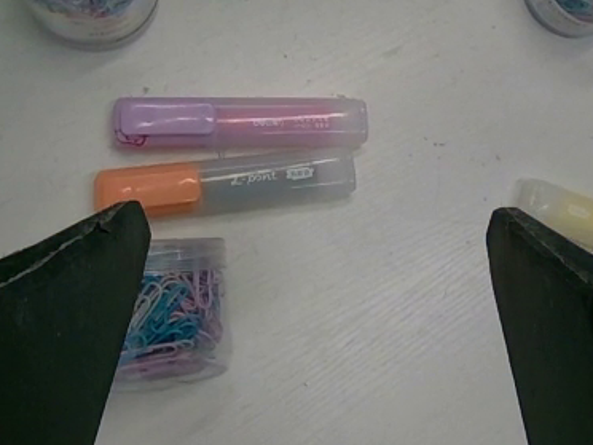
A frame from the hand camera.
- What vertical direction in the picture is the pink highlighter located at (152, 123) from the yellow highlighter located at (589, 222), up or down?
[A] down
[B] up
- B
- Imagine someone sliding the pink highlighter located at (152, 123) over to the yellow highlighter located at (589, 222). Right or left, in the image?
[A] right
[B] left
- A
